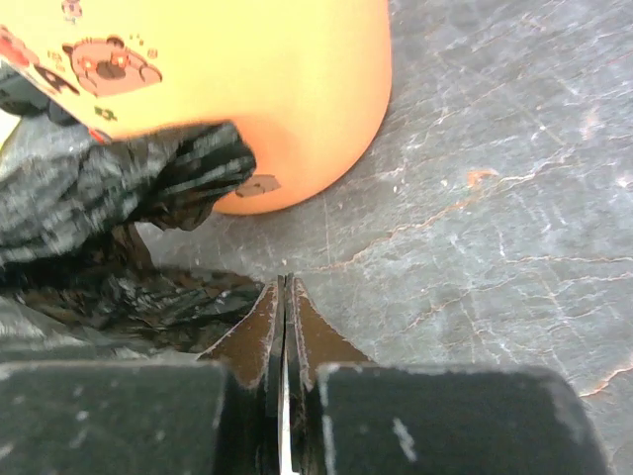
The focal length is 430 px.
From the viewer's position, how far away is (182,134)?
198mm

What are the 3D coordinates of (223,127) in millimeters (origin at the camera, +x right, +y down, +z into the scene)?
(-46, -53, 205)

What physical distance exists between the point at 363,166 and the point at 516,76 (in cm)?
12.7

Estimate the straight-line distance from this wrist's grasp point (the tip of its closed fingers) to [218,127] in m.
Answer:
0.097

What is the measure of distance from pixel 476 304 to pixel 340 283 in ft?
0.275

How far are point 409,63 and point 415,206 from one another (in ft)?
0.430

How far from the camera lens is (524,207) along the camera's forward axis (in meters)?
0.274

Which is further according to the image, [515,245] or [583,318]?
[515,245]

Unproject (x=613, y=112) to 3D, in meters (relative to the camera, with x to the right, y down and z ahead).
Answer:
(0.190, -0.080, 0.284)

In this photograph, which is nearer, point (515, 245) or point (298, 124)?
point (298, 124)

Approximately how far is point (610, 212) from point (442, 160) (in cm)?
10.3

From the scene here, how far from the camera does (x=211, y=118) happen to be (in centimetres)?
21.0

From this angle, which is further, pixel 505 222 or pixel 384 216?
pixel 384 216

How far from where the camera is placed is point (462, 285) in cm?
26.5

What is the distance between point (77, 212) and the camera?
7.23 inches

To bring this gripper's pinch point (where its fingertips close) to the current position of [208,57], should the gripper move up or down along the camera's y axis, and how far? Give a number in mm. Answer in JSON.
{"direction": "up", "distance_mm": 94}

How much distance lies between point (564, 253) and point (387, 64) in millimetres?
160

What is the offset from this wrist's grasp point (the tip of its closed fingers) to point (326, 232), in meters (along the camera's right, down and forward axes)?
(0.018, -0.021, 0.157)

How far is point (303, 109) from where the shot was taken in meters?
0.232

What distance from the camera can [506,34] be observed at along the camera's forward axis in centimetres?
33.4

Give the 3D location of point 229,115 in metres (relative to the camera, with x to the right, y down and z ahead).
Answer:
(-0.044, -0.061, 0.212)

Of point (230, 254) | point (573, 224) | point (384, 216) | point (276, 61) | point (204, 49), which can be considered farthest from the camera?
point (230, 254)

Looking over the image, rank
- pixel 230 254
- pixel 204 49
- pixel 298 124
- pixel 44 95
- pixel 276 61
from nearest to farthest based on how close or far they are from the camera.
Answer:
pixel 204 49 < pixel 276 61 < pixel 298 124 < pixel 230 254 < pixel 44 95

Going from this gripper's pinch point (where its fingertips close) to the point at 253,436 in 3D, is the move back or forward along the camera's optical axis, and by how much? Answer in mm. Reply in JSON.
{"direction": "back", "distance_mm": 94}

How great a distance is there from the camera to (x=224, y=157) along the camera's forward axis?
0.696ft

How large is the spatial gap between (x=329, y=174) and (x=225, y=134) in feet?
0.343

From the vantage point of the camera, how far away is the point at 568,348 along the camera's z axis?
23.5cm
